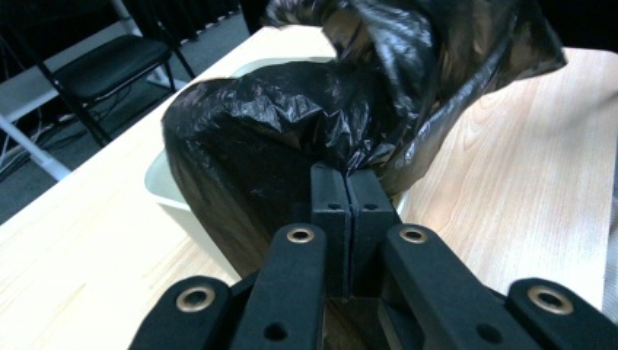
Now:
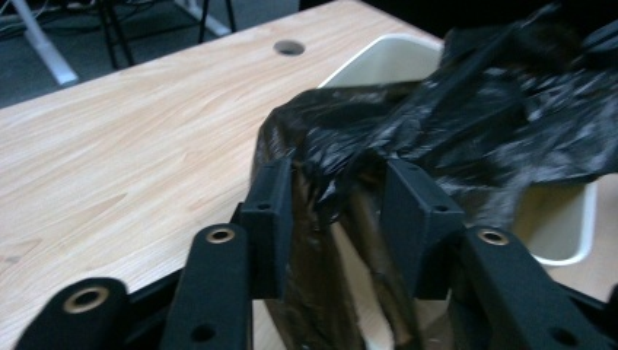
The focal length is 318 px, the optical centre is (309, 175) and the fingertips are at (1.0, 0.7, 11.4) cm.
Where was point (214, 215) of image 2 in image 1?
[164, 276]
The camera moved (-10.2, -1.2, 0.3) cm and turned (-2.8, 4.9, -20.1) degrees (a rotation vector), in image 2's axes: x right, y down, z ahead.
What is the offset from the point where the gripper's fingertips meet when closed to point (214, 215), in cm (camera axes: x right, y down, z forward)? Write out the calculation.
In image 1: (164, 276)
Lens distortion: small
Corrected for the turn = (164, 276) rotated by (2.8, -4.9, 20.1) degrees = (107, 201)
Parallax in x = 107 - 214 = -107 px
Pixels from centre = 107 - 309 = -202 px
Depth = (focal length × move right - pixels from centre × move ahead) / parallax = (318 × (-10.2) - (-202) × 0.3) / (-107) = (-3243.6 - (-60.6)) / (-107) = -3183 / (-107) = 29.7 cm
Right of the camera = (x - centre x) × depth / focal length = (214 - 309) × 29.7 / 318 = -8.9 cm
Down from the camera = (y - centre y) × depth / focal length = (215 - 175) × 29.7 / 318 = 3.7 cm
From the fingertips = (right, down, depth) - fingertips = (-8.9, 3.7, 29.7) - (1.0, 0.7, 11.4) = (-9.9, 3.0, 18.3) cm
Would the fingertips close on that exact spot? no
